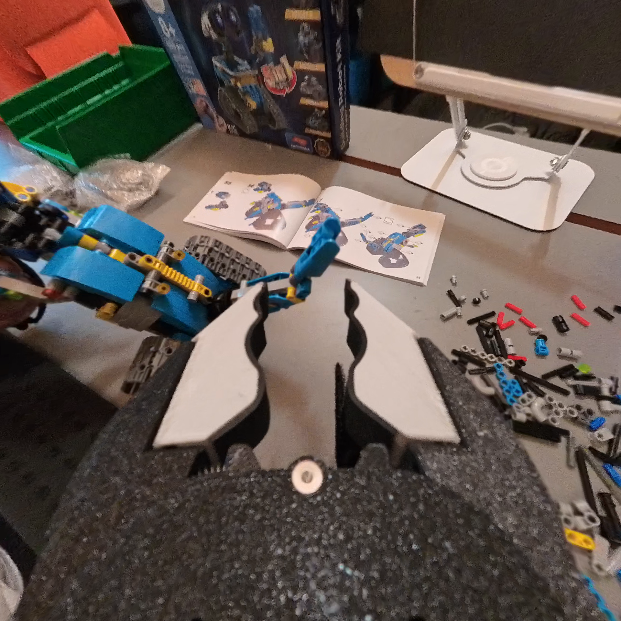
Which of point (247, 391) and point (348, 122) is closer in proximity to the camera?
point (247, 391)

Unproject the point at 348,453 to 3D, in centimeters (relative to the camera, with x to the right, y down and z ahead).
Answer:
(3.4, 12.5, 22.8)

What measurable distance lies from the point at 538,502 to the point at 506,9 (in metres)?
0.381

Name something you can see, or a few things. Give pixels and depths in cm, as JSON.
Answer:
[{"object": "model", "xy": [134, 268], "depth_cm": 18.6}]

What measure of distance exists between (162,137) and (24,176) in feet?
0.817

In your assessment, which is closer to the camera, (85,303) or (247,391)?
(247,391)

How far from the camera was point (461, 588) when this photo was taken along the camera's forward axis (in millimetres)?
39

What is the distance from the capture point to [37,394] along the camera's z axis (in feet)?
0.867

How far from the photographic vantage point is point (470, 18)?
0.251 metres

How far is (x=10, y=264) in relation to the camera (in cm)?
25.9

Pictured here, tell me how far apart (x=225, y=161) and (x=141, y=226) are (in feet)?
1.170

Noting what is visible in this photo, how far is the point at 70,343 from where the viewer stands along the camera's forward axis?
0.317 metres

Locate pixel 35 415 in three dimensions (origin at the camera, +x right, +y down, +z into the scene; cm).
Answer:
(-26.6, 10.1, 25.2)

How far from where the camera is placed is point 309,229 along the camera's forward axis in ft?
1.162

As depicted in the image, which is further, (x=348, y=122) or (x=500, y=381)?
(x=348, y=122)

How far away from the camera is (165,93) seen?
19.33 inches

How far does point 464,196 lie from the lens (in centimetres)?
36.8

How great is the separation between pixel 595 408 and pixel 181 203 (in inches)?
22.45
